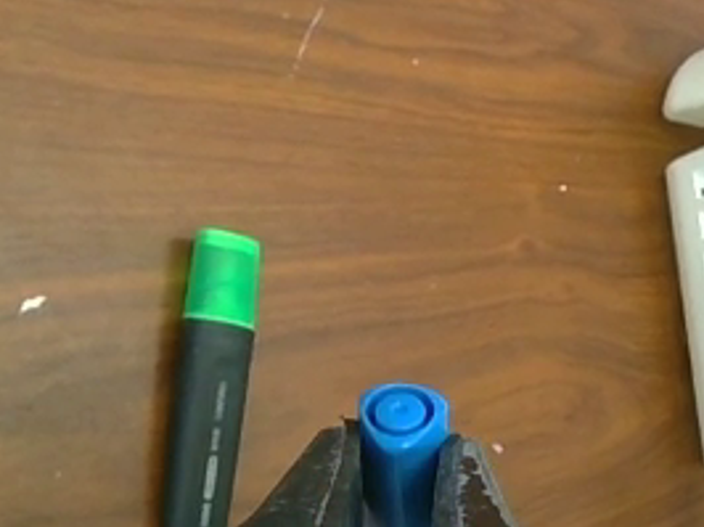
Which direction, right or left, gets the green cap located at column 223, row 279 over to the blue cap located at column 403, row 454?
right

If the green cap located at column 223, row 279 is the reference, is the blue cap located at column 403, row 454 farther from the camera or closer?
closer

Image-space vertical direction of the blue cap located at column 403, row 454 relative to the green cap located at column 223, row 279: up or down?
down

Does the green cap located at column 223, row 279 measure narrower than 0.037 metres?
yes

